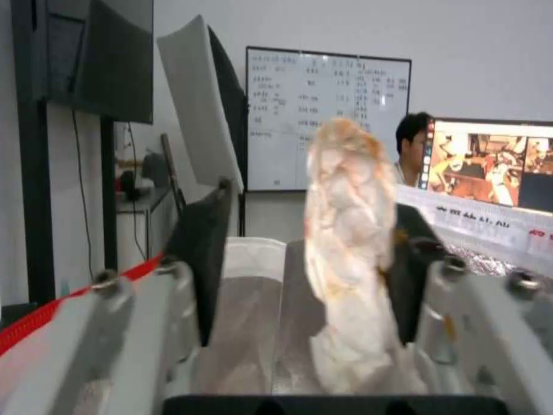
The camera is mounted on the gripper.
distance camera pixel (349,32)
279.6 centimetres
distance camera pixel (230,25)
264.8 centimetres
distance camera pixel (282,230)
326.5 centimetres
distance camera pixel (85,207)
114.8 centimetres
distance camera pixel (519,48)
299.4 centimetres
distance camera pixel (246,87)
274.8 centimetres
